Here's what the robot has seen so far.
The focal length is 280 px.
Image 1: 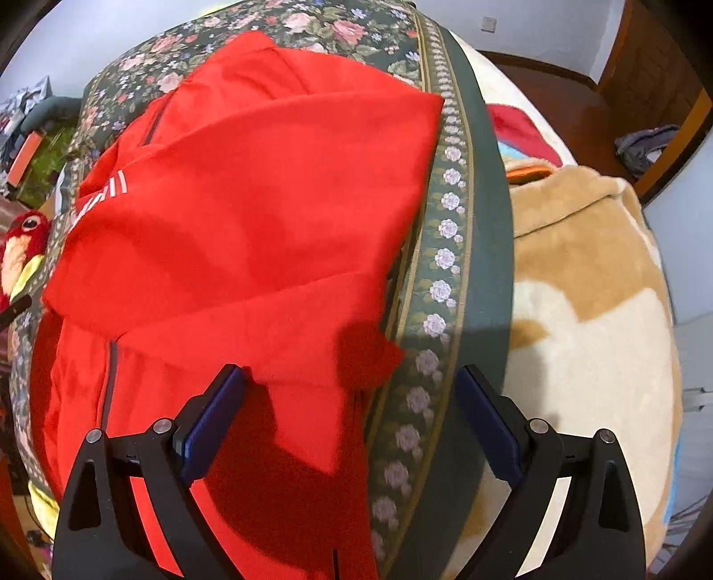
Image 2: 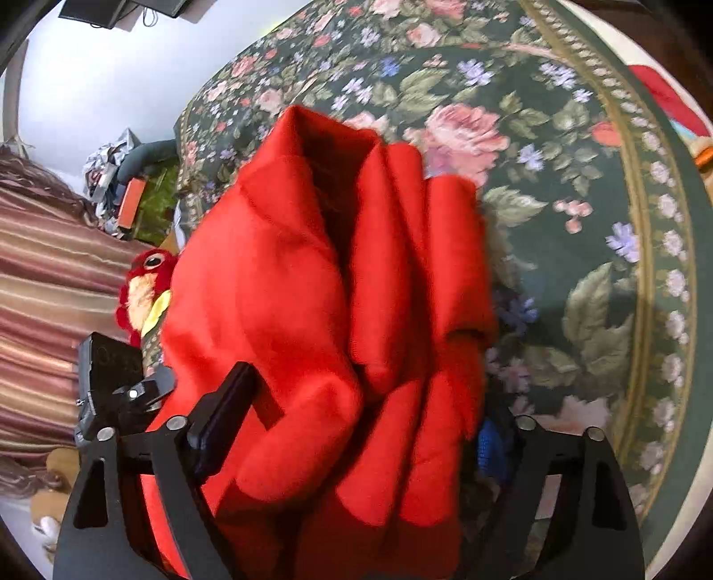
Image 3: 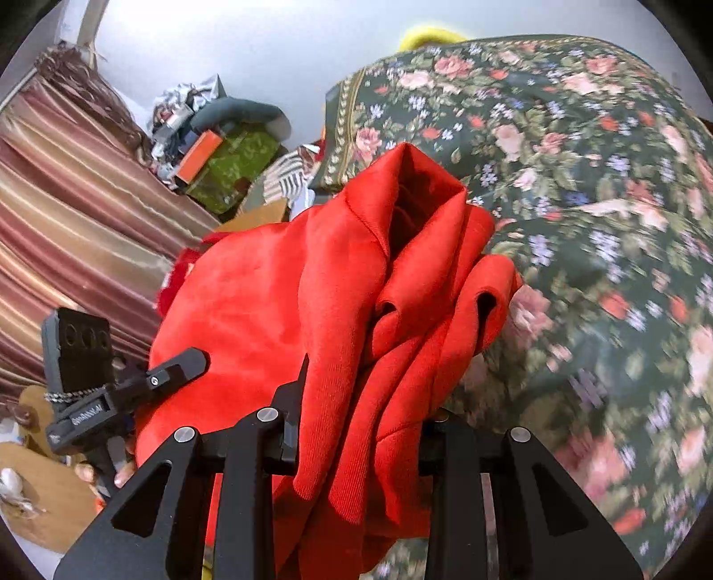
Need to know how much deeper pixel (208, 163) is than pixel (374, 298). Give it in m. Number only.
1.019
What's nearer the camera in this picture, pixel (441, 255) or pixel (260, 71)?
pixel (441, 255)
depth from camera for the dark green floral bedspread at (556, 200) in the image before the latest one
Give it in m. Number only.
0.093
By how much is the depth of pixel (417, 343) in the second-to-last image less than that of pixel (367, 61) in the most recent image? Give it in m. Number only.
0.805
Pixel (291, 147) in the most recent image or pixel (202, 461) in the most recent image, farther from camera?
pixel (291, 147) in the most recent image
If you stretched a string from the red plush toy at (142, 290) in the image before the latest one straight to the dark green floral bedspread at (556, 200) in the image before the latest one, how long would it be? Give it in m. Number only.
0.770
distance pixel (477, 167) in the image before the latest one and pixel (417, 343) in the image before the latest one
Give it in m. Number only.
0.092
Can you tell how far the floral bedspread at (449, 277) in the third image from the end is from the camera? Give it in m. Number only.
0.133
